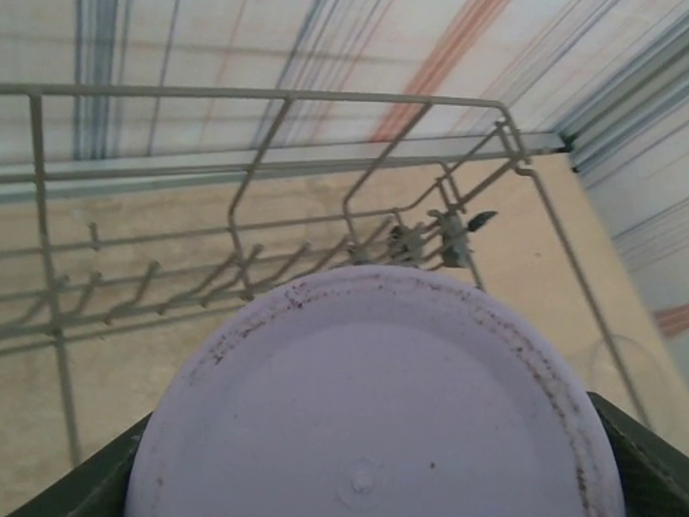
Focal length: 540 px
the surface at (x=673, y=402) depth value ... 53.0 cm.
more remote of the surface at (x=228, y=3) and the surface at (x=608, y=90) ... The surface at (x=608, y=90).
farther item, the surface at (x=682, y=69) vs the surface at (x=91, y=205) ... The surface at (x=682, y=69).
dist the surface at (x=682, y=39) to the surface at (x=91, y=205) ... 58.1 cm.
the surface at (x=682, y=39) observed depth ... 52.8 cm.
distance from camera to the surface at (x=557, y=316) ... 51.1 cm.
